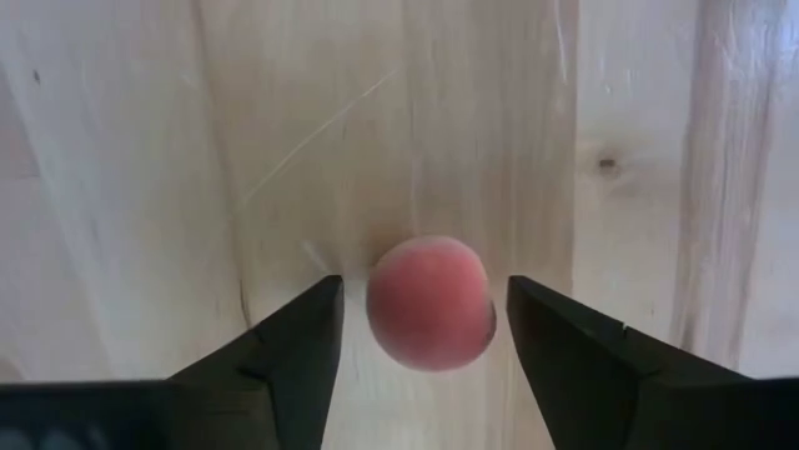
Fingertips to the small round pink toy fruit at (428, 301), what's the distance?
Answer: about 1.8 cm
